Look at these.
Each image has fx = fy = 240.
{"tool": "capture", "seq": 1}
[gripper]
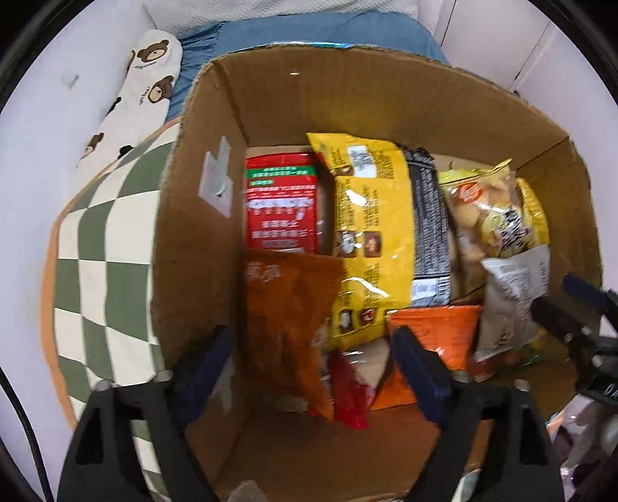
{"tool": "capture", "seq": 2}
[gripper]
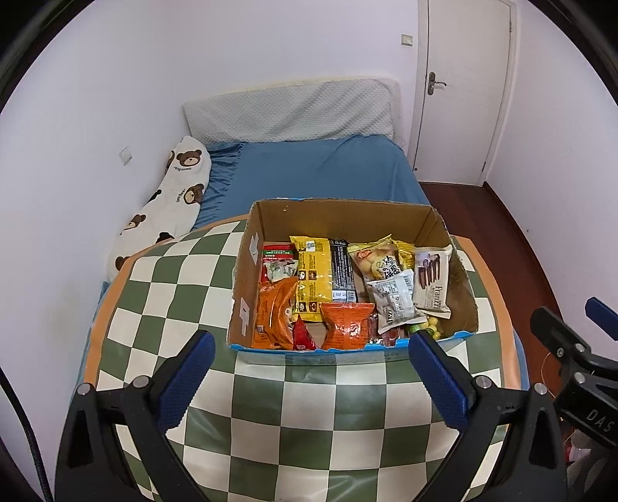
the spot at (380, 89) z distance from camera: 132 centimeters.
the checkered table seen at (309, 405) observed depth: 31 centimeters.
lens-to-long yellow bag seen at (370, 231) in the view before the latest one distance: 15 centimeters.
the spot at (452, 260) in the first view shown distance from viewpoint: 19 centimeters.
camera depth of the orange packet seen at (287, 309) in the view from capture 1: 14 centimeters.
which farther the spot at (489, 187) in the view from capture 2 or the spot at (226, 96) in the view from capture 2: The spot at (489, 187) in the view from capture 2.
